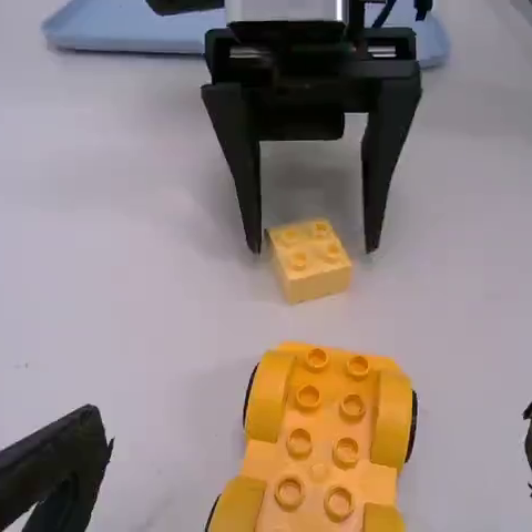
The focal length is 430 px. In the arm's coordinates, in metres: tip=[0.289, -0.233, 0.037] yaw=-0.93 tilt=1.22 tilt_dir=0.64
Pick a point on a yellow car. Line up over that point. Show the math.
Yellow car: pixel (329, 418)
Going straight down, the gripper lands at: (320, 501)
Gap right in the picture ≈ 0.004 m
Gap up in the picture ≈ 0.027 m
Picture right, in the arm's axes = (cos(yaw), sin(yaw)) = (cos(-0.93), sin(-0.93)) = (0.598, -0.802)
Picture up, in the arm's axes = (-sin(yaw), cos(yaw)) = (0.802, 0.598)
Move = gap right * picture right + gap up * picture up = 0.004 * (0.598, -0.802) + 0.027 * (0.802, 0.598) = (0.024, 0.013) m
Goal = tip + move = (0.289, -0.233) + (0.024, 0.013) = (0.313, -0.220) m
Length of the move = sqrt(0.024^2 + 0.013^2) = 0.027 m
Already lined up (within 0.02 m)? 0.027 >= 0.02, so no
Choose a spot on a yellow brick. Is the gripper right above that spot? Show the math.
Yellow brick: pixel (311, 263)
Going straight down, the gripper lands at: (320, 501)
Gap right in the picture ≈ -0.002 m
Gap up in the picture ≈ 0.105 m
Picture right, in the arm's axes = (cos(yaw), sin(yaw)) = (cos(-0.93), sin(-0.93)) = (0.598, -0.802)
Picture up, in the arm's axes = (-sin(yaw), cos(yaw)) = (0.802, 0.598)
Move = gap right * picture right + gap up * picture up = -0.002 * (0.598, -0.802) + 0.105 * (0.802, 0.598) = (0.083, 0.064) m
Goal = tip + move = (0.289, -0.233) + (0.083, 0.064) = (0.372, -0.169) m
Length of the move = sqrt(0.083^2 + 0.064^2) = 0.105 m
Lined up (within 0.02 m)? 0.105 >= 0.02, so no
